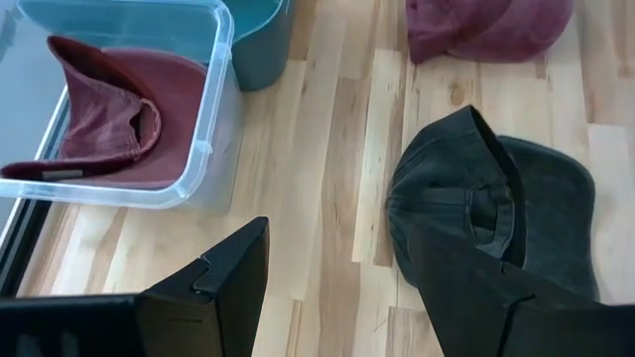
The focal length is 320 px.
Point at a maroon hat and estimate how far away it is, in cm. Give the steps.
Position in the image: (477, 30)
Edges: (408, 31), (562, 31)
Size in the image = 562 - 408 = 154 px
True size ≈ 19.3 cm
Distance = focal length · true size / size in the image = 320 · 19.3 / 154 = 40.1 cm
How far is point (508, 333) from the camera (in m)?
0.061
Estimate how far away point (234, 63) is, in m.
0.342
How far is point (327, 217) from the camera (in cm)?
37.1
